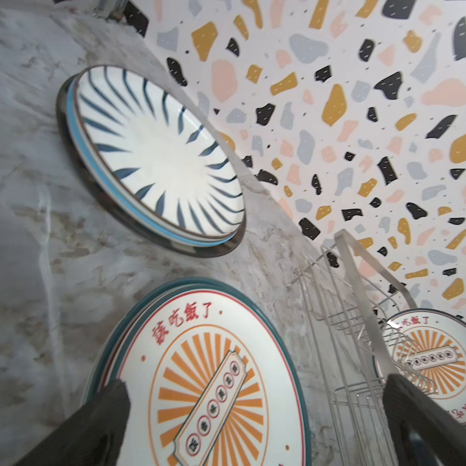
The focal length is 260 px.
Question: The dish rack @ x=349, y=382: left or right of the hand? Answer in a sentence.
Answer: With respect to the fingers, the dish rack @ x=349, y=382 is located on the right.

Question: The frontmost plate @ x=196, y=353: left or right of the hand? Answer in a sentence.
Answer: With respect to the fingers, the frontmost plate @ x=196, y=353 is located on the left.

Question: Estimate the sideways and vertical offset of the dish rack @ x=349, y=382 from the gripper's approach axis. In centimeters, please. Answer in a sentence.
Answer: To line the gripper up with the dish rack @ x=349, y=382 in its own frame, it should move 15.2 centimeters right and 27.7 centimeters down.

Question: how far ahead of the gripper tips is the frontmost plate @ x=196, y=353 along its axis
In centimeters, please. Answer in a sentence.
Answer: Moving straight along its axis, the tool tip reaches the level of the frontmost plate @ x=196, y=353 after 8.8 centimeters.

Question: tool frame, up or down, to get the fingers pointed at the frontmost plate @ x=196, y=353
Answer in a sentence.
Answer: For pointing at the frontmost plate @ x=196, y=353, the required vertical shift in the gripper's frame is down.

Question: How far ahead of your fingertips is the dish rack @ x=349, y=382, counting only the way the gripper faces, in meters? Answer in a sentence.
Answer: In the pointing direction, the distance still to close between the jaws and the dish rack @ x=349, y=382 is 0.214 meters.

